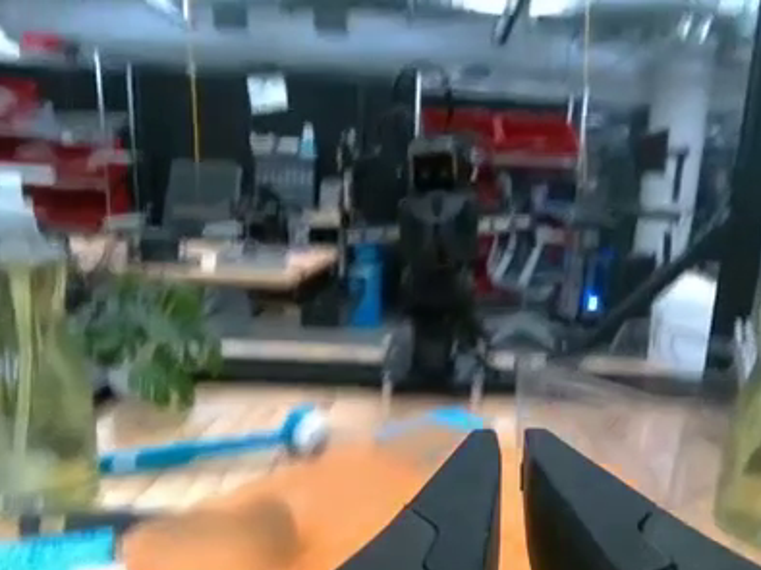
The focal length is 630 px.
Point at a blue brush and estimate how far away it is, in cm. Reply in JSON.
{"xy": [145, 460], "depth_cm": 53.1}
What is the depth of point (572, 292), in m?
4.098
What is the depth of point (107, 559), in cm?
39.3
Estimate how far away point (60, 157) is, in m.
4.180
